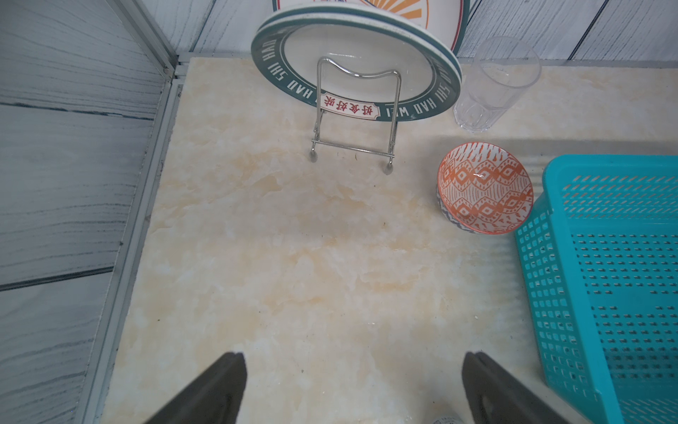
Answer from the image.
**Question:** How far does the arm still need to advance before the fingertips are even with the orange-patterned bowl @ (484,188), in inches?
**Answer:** 9.9

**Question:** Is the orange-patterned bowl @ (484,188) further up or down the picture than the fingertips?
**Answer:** up

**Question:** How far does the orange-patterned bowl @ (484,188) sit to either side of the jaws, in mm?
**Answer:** right by 190

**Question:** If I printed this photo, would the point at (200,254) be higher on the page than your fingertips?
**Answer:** yes

